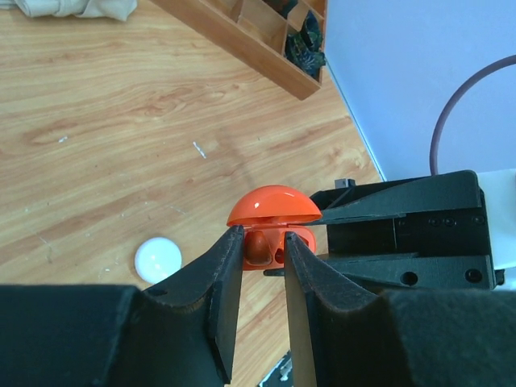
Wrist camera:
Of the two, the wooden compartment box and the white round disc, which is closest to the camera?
The white round disc.
